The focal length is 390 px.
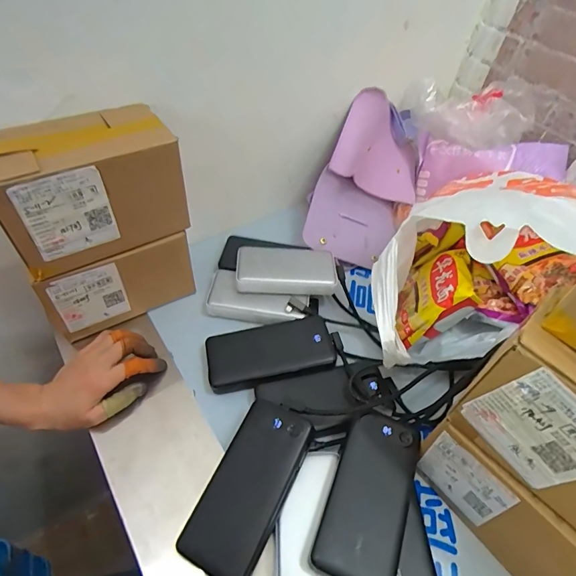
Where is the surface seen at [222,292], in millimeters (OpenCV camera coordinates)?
(-93, 6, 547)

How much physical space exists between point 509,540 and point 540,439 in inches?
5.69

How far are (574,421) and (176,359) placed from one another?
410 mm

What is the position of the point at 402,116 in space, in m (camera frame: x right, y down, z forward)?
(0.208, -0.310, 0.704)

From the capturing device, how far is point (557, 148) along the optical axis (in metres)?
0.624

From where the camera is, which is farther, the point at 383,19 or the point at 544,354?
the point at 383,19

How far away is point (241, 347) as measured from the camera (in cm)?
49.4

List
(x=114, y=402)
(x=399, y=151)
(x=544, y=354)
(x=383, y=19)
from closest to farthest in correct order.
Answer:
(x=544, y=354)
(x=114, y=402)
(x=383, y=19)
(x=399, y=151)

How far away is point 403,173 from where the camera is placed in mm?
706

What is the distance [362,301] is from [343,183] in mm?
205

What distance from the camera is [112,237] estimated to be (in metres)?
0.429

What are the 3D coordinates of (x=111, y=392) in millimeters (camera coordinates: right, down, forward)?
(-200, 119, 441)

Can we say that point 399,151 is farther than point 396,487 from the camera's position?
Yes

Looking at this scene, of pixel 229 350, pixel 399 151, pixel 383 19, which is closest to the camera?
pixel 229 350

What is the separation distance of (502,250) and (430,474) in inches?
9.57

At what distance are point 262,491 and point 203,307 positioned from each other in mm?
253

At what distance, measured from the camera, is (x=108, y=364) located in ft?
1.466

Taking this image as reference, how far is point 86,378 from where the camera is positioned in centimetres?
43.8

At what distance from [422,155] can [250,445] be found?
0.557 m

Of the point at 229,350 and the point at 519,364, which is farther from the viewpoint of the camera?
the point at 229,350

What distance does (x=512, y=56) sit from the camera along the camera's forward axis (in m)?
0.662

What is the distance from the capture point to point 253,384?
1.531ft

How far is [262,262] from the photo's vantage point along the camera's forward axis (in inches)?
21.96
